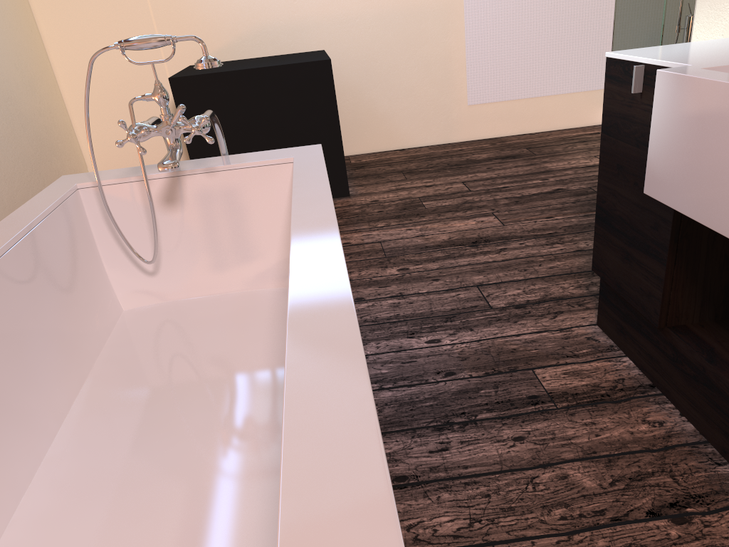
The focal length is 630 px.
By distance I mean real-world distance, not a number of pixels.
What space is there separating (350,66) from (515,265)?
253 cm

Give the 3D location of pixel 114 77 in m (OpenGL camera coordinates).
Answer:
(-1.73, 1.53, -4.36)

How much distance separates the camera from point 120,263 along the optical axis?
1.88m

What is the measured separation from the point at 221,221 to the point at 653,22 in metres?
3.48

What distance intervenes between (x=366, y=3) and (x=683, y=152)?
357 centimetres

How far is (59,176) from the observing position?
4.09 m

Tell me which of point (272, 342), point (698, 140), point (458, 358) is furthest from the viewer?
point (458, 358)

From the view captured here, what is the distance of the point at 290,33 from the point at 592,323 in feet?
10.6

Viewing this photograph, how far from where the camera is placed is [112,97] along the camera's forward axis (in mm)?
4420

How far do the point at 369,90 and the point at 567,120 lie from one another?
1533 millimetres

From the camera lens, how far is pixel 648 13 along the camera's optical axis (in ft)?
13.3

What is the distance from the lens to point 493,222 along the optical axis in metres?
3.10

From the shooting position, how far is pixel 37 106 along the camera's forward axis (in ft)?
13.0

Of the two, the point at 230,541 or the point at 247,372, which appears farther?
the point at 247,372

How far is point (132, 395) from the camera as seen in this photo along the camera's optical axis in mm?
1445

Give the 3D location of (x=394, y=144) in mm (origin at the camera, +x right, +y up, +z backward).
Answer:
(229, 1163, -4773)

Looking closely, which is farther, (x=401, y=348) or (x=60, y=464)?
(x=401, y=348)

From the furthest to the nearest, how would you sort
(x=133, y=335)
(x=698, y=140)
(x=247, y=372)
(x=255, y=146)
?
(x=255, y=146), (x=133, y=335), (x=247, y=372), (x=698, y=140)

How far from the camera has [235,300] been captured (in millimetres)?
1854

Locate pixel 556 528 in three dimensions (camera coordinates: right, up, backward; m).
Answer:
(0.41, -0.50, -1.36)

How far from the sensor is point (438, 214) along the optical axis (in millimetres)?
3305

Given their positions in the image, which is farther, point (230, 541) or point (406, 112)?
point (406, 112)

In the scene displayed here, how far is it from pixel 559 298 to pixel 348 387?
5.71ft
